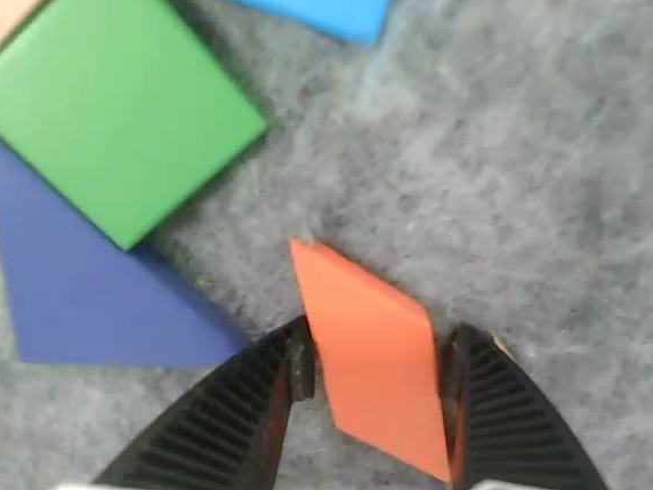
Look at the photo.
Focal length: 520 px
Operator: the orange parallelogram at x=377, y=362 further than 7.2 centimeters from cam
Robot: yes
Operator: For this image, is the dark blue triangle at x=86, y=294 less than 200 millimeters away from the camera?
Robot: yes
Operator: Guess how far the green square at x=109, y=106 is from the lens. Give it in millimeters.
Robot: That's 88 millimeters.
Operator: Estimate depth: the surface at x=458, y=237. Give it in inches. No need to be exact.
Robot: It's about 4 inches away.
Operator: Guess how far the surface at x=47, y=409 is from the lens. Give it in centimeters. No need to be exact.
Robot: It's about 13 centimeters away.
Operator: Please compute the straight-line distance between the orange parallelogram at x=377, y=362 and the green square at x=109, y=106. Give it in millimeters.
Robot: Best guess: 75 millimeters.
